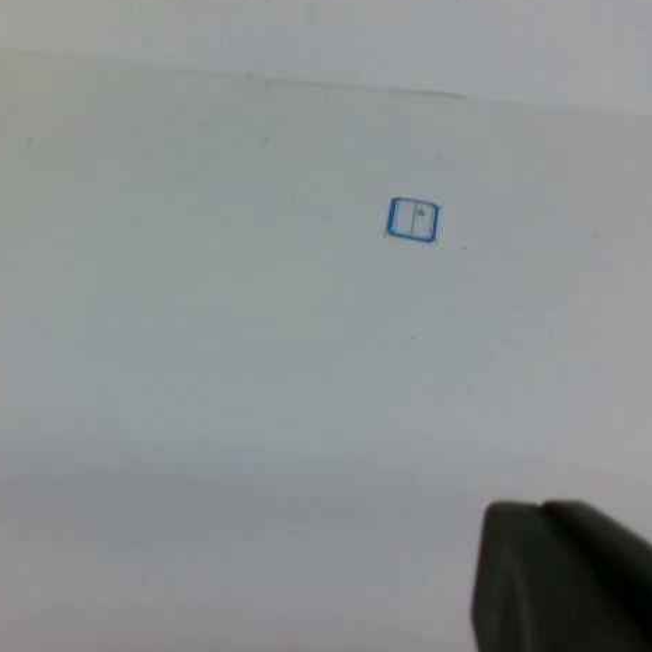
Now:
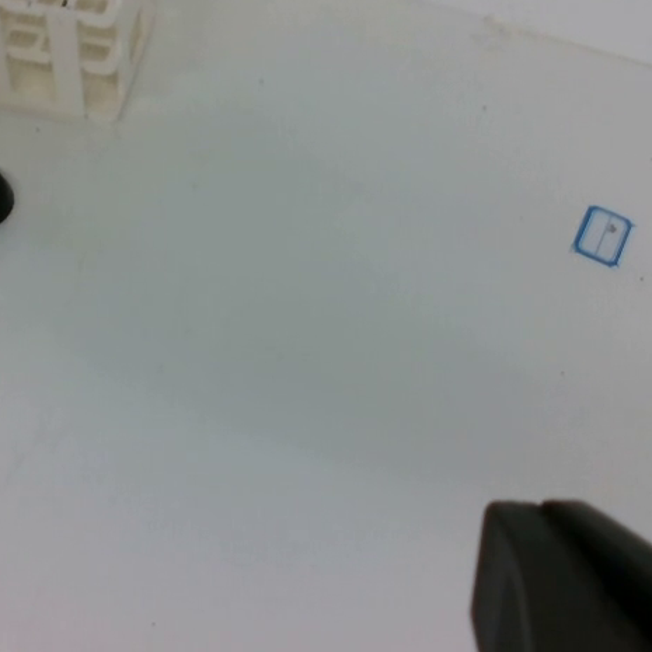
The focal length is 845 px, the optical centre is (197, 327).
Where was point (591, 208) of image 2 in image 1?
[394, 199]
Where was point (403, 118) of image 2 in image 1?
[186, 153]
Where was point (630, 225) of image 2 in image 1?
[437, 207]
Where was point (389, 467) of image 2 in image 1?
[247, 464]
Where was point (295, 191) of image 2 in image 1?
[83, 223]
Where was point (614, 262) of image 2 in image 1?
[432, 239]
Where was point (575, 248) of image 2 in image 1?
[389, 232]
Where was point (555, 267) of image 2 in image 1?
[375, 251]
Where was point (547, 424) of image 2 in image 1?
[413, 389]
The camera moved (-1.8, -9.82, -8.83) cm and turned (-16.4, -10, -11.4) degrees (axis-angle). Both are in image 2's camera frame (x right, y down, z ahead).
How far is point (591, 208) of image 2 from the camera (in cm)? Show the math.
In image 1: (394, 199)
Lens distortion: small
Corrected for the turn = (394, 199) rotated by (16.4, 10, 11.4) degrees = (635, -18)
Parallax in y = -18 - 208 = -226 px
Pixels from centre = -18 - 327 = -345 px
Depth = (focal length · move down - pixels from centre · move ahead) / parallax = (845 · (-9.82) - (-345) · (-8.83)) / (-226) = (-8297.9 - 3046.35) / (-226) = -11344.25 / (-226) = 50.2 cm
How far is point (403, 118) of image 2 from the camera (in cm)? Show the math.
In image 1: (186, 153)
Lens distortion: small
Corrected for the turn = (186, 153) rotated by (16.4, 10, 11.4) degrees = (407, -110)
Parallax in y = -110 - 118 = -228 px
Pixels from centre = -110 - 327 = -437 px
Depth = (focal length · move down - pixels from centre · move ahead) / parallax = (845 · (-9.82) - (-437) · (-8.83)) / (-228) = (-8297.9 - 3858.71) / (-228) = -12156.61 / (-228) = 53.3 cm
